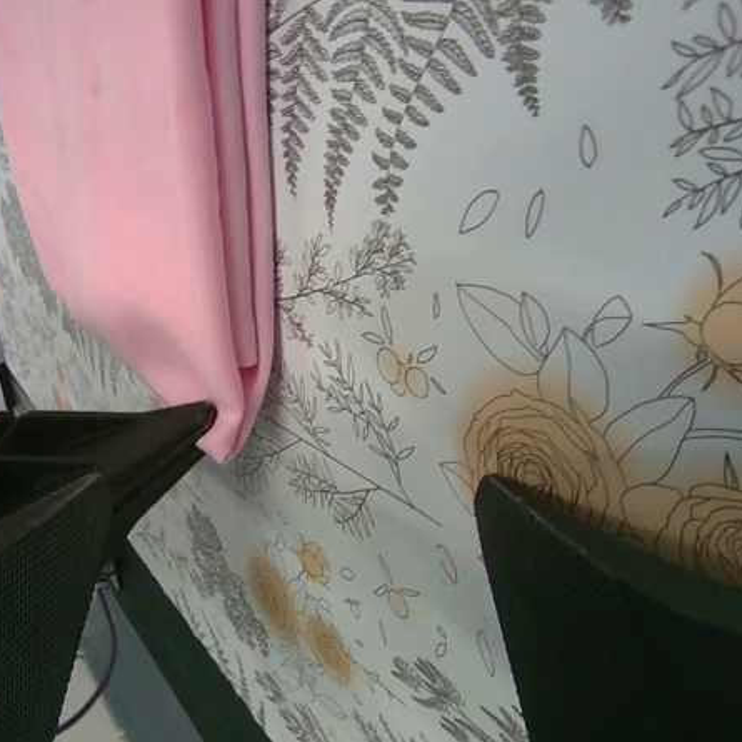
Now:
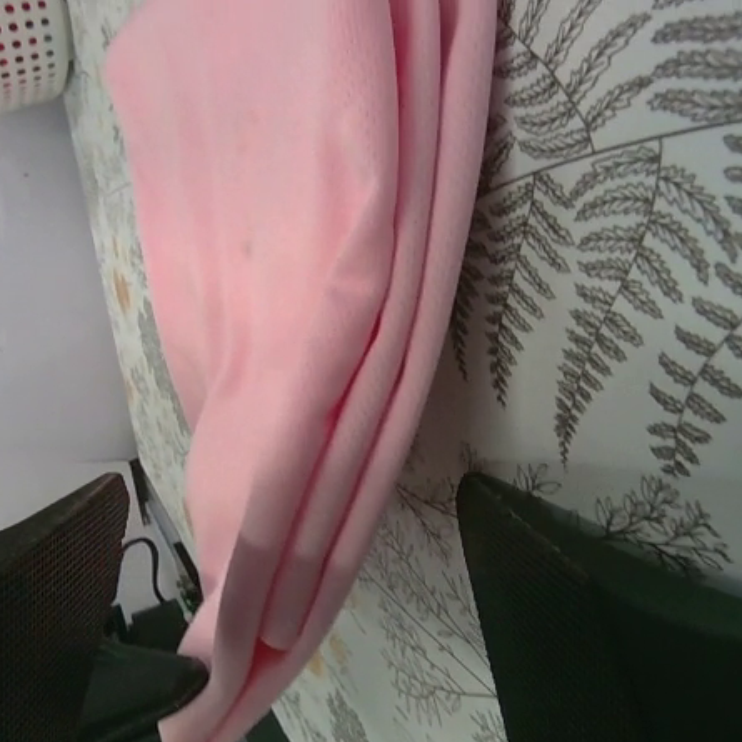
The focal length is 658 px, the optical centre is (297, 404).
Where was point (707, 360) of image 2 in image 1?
[398, 127]
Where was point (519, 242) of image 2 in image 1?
[298, 64]
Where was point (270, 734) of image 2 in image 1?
[138, 584]
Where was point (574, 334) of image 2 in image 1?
[332, 127]
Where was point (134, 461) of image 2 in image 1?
[0, 365]
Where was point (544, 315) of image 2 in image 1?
[315, 117]
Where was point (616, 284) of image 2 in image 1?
[352, 84]
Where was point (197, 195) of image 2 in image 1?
[57, 50]
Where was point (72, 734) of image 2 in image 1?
on the gripper
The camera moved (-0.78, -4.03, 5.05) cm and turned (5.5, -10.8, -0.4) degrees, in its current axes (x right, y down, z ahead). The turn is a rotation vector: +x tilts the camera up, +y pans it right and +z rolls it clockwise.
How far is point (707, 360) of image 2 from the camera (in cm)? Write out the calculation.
Match in image 1: (398, 127)
Lens distortion: small
Corrected for the turn = (398, 127) rotated by (-5.5, 10.8, 0.4) degrees = (526, 189)
Parallax in x = 526 − 707 = -181 px
Pixels from centre = 526 − 297 = 229 px
Depth = (focal length × move right − pixels from centre × move ahead) / parallax = (658 × (-0.78) − 229 × 5.05) / (-181) = (-513.24 − 1156.45) / (-181) = -1669.69 / (-181) = 9.2 cm
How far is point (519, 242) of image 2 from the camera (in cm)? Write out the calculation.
Match in image 1: (298, 64)
Lens distortion: small
Corrected for the turn = (298, 64) rotated by (-5.5, 10.8, 0.4) degrees = (423, 136)
Parallax in y = 136 − 242 = -106 px
Pixels from centre = 136 − 404 = -268 px
Depth = (focal length × move down − pixels from centre × move ahead) / parallax = (658 × (-4.03) − (-268) × 5.05) / (-106) = (-2651.74 − (-1353.4)) / (-106) = -1298.34 / (-106) = 12.2 cm
